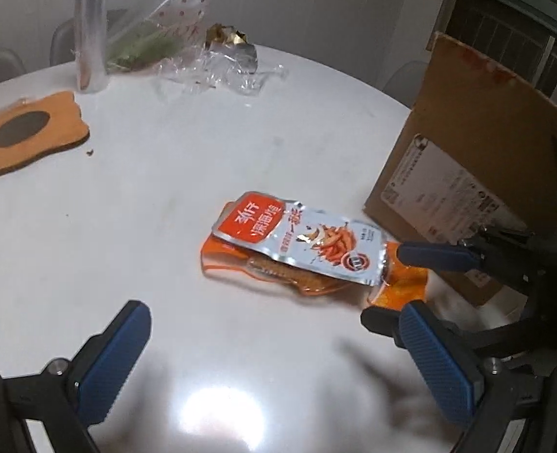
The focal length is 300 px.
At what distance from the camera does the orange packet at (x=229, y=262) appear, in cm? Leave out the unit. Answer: 20.9
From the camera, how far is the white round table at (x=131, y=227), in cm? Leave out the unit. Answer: 21.5
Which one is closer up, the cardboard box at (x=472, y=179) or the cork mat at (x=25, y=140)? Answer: cardboard box
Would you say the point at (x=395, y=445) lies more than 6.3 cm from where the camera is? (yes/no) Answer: Yes.
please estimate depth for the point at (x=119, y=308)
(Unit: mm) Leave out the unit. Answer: 168
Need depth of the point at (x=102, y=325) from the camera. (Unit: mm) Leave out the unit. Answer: 157
